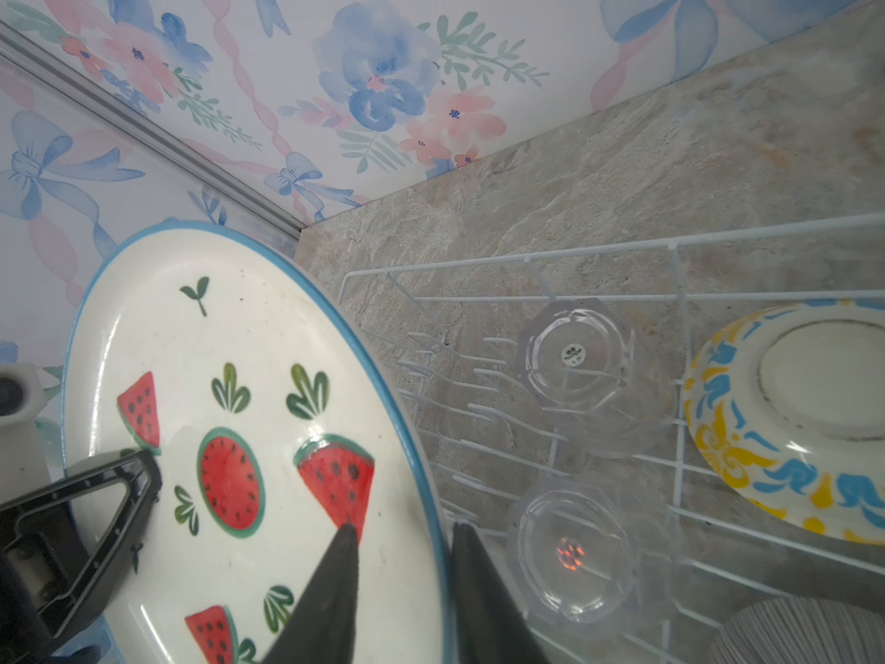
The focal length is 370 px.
* **the white plate at [824, 385] lateral offset from jaws:** 192 mm to the right
* **axial distance tip to the white plate at [824, 385]:** 76 mm
